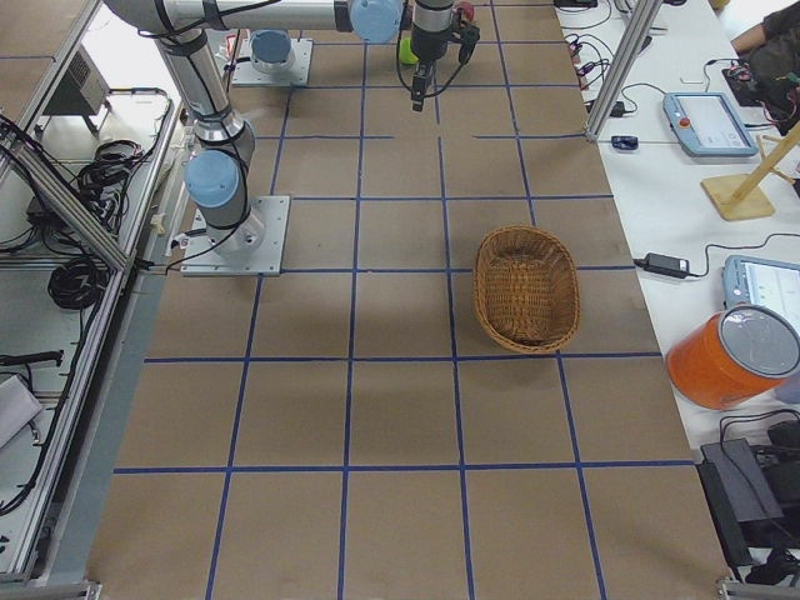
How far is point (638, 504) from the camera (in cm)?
90.8
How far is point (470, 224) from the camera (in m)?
1.256
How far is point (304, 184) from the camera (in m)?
1.329
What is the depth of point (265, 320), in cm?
111.6
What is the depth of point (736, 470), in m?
0.929
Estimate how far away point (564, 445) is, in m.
0.968
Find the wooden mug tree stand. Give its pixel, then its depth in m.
(738, 198), 1.366 m
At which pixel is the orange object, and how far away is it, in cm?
(736, 355), 92.0 cm
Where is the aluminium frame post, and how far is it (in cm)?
(638, 30), 110.8 cm
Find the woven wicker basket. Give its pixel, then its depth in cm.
(534, 268), 116.2 cm
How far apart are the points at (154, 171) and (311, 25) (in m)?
1.875
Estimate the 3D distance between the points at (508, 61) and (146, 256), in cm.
177.5
